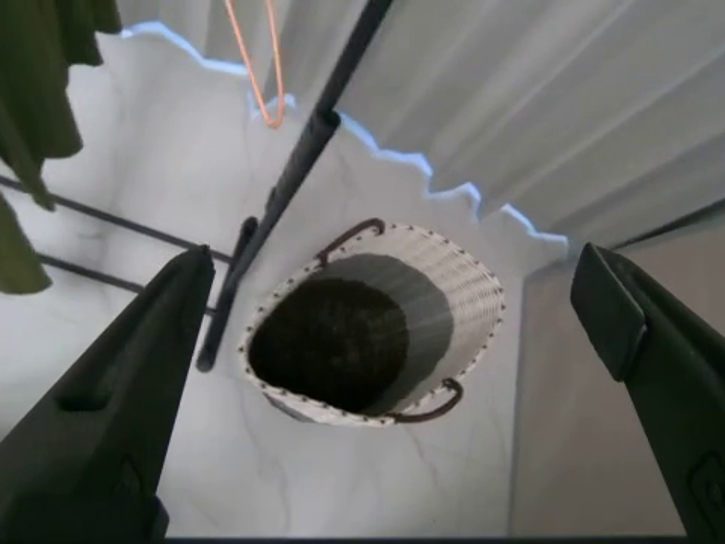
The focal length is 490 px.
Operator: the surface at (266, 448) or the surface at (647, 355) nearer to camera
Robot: The surface at (647, 355)
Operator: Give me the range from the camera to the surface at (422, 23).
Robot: 1.087 m
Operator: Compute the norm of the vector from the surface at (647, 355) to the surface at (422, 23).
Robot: 1.098 m
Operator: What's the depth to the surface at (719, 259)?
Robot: 1.096 m
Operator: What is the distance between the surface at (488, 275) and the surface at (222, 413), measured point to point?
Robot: 0.668 m
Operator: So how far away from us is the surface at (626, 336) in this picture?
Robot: 0.165 m
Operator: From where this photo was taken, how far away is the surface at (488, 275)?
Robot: 0.967 m
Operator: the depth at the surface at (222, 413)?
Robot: 1.114 m
